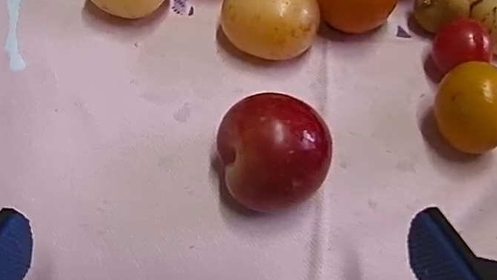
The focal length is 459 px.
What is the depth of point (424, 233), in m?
0.101
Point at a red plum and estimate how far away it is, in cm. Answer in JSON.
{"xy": [274, 150], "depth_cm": 14.3}
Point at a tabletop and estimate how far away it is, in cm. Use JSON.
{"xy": [92, 132], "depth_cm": 18.4}
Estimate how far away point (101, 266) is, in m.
0.150
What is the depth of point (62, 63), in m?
0.204
